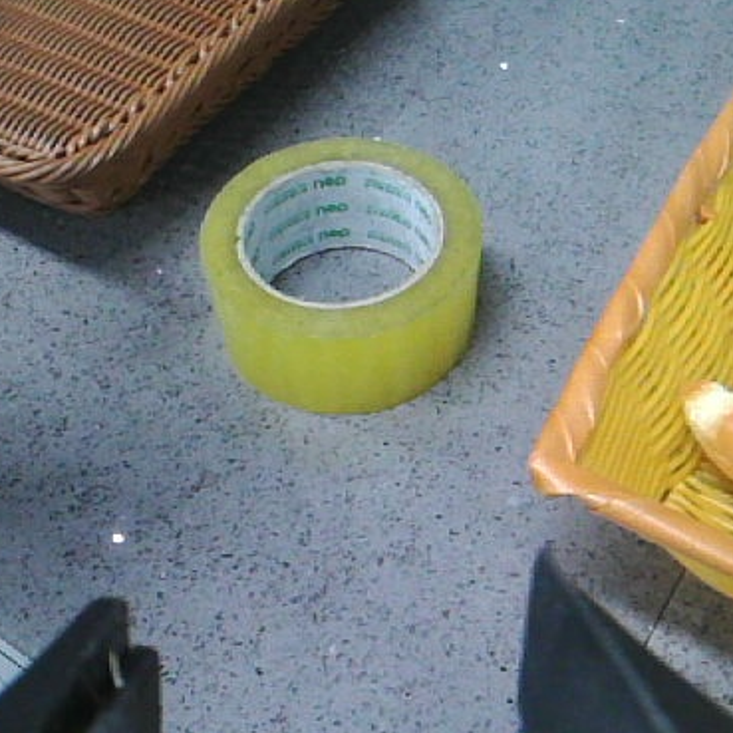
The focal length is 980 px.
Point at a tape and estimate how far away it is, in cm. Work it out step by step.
Position in the image: (344, 328)
Edge pixels: (205, 276), (479, 276)
Apparent span = 479 - 205 = 274 px
Actual span ≈ 10.5 cm
Depth = focal length · actual span / apparent span = 980 · 10.5 / 274 = 37.6 cm
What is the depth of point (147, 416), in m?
0.398
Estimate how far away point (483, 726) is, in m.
0.315
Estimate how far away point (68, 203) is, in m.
0.437
